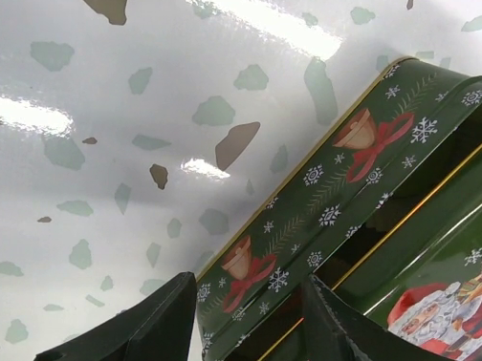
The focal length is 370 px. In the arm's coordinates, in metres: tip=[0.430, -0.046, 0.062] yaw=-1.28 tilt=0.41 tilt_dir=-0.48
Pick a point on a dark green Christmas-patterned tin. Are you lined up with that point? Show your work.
Dark green Christmas-patterned tin: pixel (425, 115)
Spot straight below the gripper: (223, 219)
Error right in the picture ≈ 0.073 m
Error up in the picture ≈ 0.060 m
Picture right, in the arm's axes = (cos(yaw), sin(yaw)) = (cos(-1.28), sin(-1.28)) = (0.287, -0.958)
Picture up, in the arm's axes = (-sin(yaw), cos(yaw)) = (0.958, 0.287)
Move = error right * picture right + error up * picture up = 0.073 * (0.287, -0.958) + 0.060 * (0.958, 0.287) = (0.078, -0.053) m
Goal = tip + move = (0.430, -0.046) + (0.078, -0.053) = (0.508, -0.099) m
Length of the move = sqrt(0.078^2 + (-0.053)^2) = 0.094 m
Lined up (within 0.02 m)? 0.094 >= 0.02, so no
